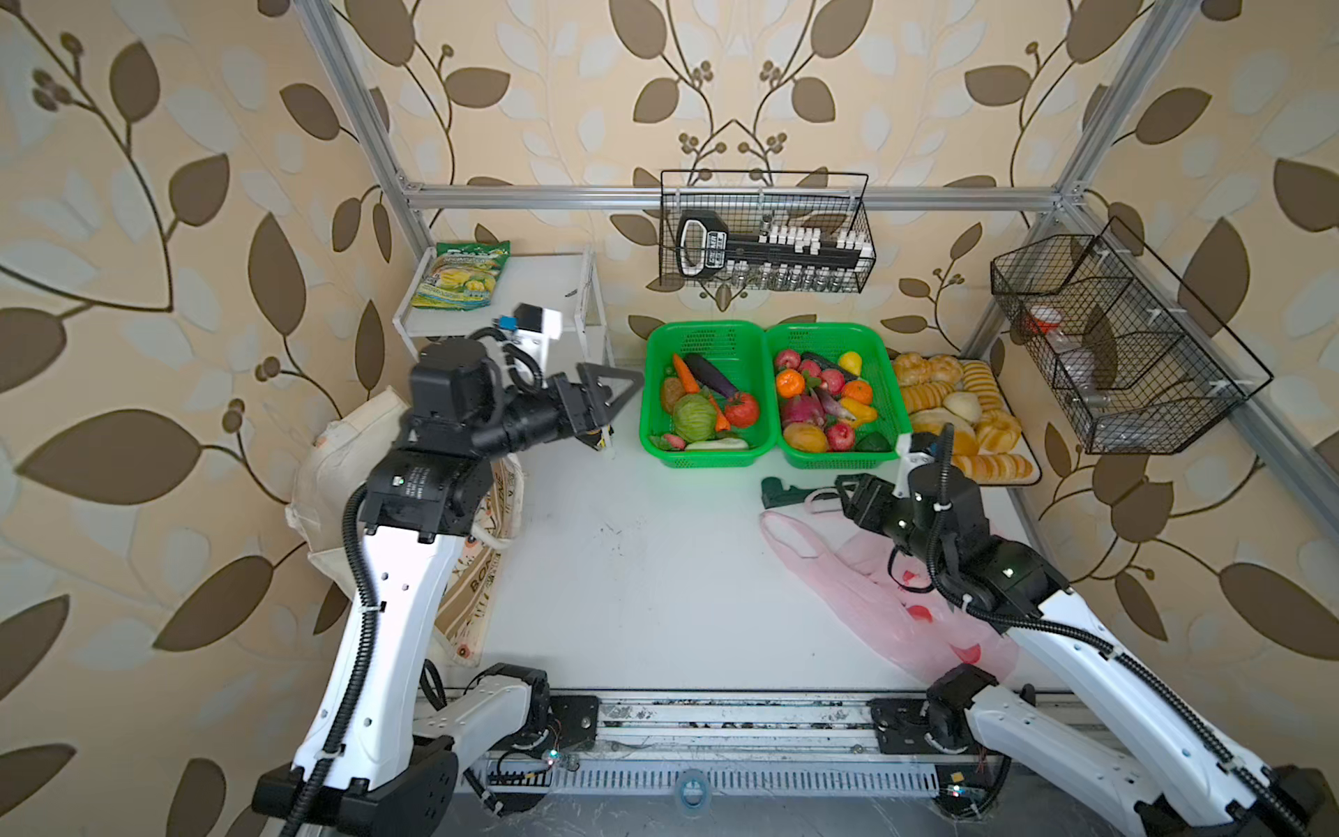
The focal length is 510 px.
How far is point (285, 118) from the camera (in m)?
0.708
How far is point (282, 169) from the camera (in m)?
0.700
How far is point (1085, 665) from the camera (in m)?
0.453
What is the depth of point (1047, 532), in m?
0.998
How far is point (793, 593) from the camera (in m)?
0.889
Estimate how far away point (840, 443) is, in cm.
101.3
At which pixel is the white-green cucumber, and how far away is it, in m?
(725, 444), 1.037 m
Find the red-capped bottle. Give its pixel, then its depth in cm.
(1042, 320), 82.3 cm
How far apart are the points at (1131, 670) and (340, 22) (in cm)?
123.7
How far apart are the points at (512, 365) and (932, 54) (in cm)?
77.9
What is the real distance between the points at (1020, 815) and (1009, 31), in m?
1.105
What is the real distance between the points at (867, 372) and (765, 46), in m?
0.664
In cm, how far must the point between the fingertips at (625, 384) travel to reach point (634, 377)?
4.5
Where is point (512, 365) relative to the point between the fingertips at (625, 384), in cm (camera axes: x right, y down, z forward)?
-10.7, -1.5, -7.2
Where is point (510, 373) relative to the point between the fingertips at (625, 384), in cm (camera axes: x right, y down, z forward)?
-10.9, -0.7, -7.3
